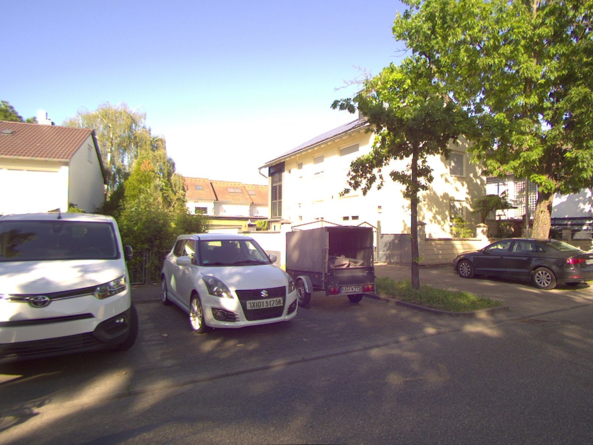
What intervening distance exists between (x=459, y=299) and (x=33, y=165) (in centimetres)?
2324

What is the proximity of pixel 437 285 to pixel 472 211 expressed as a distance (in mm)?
14345

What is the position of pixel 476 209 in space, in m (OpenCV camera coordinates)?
(10.70, -0.73, 21.37)

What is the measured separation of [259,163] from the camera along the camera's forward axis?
27.5 metres

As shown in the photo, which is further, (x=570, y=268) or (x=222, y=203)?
(x=222, y=203)

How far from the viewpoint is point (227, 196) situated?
180ft

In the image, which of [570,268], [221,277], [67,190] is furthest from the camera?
[67,190]

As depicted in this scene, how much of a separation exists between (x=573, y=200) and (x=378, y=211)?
69.7 ft

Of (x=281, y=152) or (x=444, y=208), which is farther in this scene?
(x=281, y=152)

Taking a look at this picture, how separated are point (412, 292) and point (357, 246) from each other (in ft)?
5.46

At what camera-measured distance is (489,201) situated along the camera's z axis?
780 inches

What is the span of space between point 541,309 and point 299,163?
18212mm

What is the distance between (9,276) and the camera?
13.1 feet

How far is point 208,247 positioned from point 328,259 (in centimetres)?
279

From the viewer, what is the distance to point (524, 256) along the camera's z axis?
10.8 metres

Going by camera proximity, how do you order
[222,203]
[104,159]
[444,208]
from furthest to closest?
[222,203] > [104,159] > [444,208]

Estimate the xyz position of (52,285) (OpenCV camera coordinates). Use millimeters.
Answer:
(-2586, 641, 3961)

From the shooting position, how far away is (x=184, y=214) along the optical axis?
48.5 feet

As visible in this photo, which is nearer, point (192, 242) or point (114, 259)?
point (114, 259)

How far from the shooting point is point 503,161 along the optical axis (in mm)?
13262

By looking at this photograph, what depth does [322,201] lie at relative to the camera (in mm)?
21184

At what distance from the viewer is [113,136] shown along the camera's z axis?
103ft

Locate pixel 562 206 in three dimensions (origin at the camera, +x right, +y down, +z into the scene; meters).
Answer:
(21.99, -1.26, 29.40)
